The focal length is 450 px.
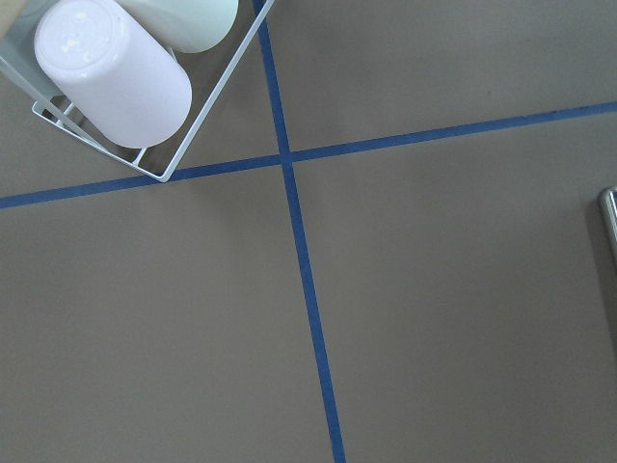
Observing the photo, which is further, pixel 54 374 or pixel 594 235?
pixel 594 235

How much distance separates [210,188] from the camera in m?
0.406

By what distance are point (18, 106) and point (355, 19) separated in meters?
0.325

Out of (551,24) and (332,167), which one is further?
(551,24)

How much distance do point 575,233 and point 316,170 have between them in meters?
0.248

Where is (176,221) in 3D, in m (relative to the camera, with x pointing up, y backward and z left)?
(0.011, -0.401, 0.118)

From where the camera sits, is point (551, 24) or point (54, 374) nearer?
point (54, 374)

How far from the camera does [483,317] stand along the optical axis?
0.402 m

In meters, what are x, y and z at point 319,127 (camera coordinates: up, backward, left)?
(0.100, -0.420, -0.010)

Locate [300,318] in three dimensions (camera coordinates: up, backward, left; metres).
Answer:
(-0.074, -0.394, 0.008)

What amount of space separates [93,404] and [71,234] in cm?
14.6

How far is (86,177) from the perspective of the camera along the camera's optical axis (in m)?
0.402

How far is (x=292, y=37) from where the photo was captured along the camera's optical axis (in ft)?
1.413

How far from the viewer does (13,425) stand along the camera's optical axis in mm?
369

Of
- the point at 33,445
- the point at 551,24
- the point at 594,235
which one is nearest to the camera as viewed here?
the point at 33,445

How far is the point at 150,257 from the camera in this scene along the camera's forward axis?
395 mm

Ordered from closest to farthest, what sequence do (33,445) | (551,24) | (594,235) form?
(33,445) < (594,235) < (551,24)

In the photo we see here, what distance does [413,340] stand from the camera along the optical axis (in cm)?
39.6

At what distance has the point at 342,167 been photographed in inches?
16.36

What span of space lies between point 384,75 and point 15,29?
0.299m

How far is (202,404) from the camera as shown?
0.380 m

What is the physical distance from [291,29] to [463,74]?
0.172m

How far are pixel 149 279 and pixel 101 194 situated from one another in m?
0.088
